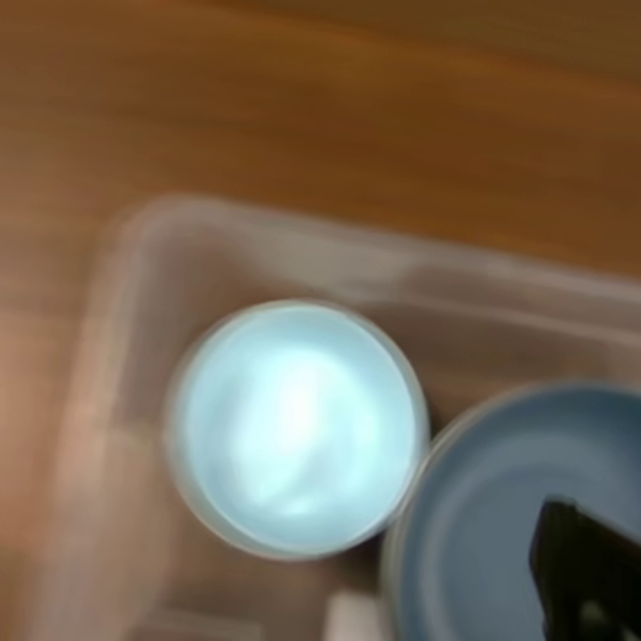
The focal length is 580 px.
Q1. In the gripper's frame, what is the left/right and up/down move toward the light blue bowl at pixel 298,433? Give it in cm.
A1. Right: 2.0 centimetres, down: 12.4 centimetres

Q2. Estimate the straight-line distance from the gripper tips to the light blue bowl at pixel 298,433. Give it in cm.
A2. Approx. 22.7 centimetres

